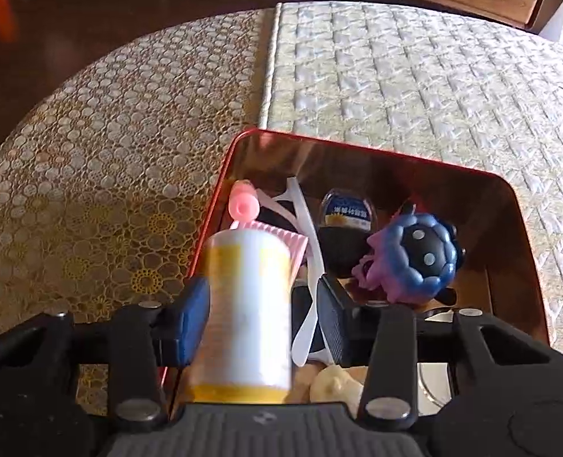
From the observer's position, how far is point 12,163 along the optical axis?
29.3 cm

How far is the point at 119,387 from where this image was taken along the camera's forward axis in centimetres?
6.7

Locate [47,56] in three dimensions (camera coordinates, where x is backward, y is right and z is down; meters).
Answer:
(-1.203, -0.792, -0.566)

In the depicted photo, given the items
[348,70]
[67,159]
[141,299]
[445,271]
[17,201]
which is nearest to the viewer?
[445,271]

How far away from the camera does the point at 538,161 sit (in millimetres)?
364

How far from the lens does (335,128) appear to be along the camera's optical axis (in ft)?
1.153

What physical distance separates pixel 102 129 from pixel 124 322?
0.281 m

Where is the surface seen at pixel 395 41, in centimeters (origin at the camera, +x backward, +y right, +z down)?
(-46.3, 13.8, -22.0)

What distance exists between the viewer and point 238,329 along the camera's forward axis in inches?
6.75

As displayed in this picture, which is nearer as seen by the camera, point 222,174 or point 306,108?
point 222,174

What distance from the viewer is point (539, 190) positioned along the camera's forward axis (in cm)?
33.8

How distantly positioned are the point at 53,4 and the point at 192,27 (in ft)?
4.763

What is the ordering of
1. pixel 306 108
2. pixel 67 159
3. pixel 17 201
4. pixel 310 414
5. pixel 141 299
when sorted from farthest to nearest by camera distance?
pixel 306 108 → pixel 67 159 → pixel 17 201 → pixel 141 299 → pixel 310 414

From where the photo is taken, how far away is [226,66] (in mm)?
400

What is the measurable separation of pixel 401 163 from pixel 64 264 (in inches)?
8.74

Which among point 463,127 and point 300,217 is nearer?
point 300,217

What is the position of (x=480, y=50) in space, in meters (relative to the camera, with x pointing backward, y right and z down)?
(-0.489, 0.268, -0.229)

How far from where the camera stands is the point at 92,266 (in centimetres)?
25.2

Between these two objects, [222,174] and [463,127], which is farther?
[463,127]

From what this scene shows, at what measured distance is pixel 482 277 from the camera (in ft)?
0.872

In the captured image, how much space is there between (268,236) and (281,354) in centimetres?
5.6

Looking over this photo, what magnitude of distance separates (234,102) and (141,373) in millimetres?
325

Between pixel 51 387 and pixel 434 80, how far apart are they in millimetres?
455
